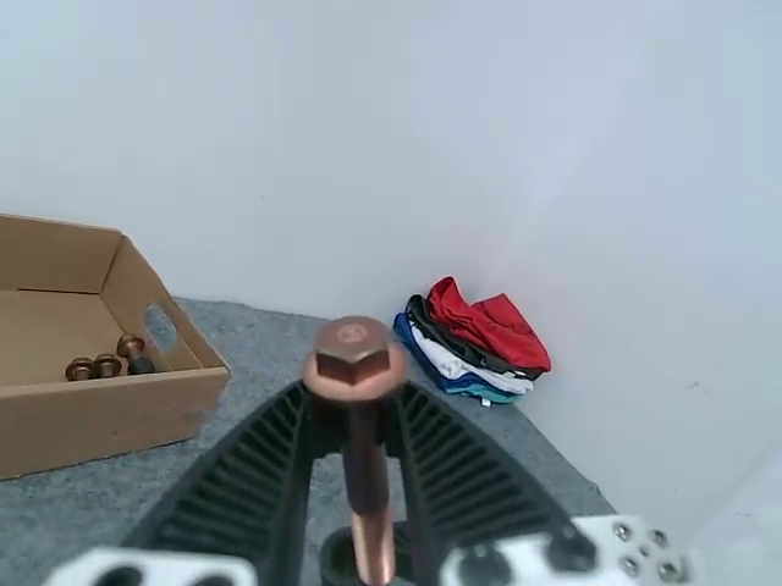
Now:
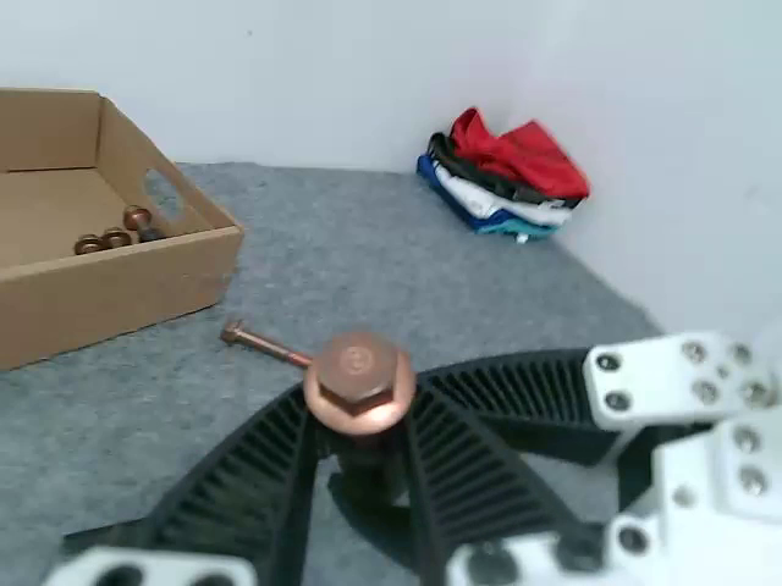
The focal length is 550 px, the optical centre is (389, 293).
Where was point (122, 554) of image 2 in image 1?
on the gripper
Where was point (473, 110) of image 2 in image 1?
[450, 278]
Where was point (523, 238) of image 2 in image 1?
[487, 403]
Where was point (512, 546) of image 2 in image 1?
on the gripper
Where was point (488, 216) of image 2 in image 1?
[456, 378]
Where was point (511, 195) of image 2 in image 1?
[478, 361]
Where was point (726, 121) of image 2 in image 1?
[671, 320]
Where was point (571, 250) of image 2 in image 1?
[532, 420]
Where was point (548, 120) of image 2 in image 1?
[515, 296]
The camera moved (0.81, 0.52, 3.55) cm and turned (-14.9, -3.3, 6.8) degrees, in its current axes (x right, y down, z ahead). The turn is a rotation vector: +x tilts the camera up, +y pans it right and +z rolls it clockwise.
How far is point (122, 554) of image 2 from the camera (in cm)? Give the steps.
Same point in image 1: it moves with the camera, so can't triangulate
Depth: about 7.0 cm
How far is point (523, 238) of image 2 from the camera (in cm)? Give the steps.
Same point in image 1: (487, 403)
Lens distortion: small
Corrected for the turn = (487, 403) rotated by (14.9, 3.3, -6.8) degrees = (522, 245)
Shift in y = 245 - 238 = 7 px, too small to triangulate
Depth: about 72.4 cm
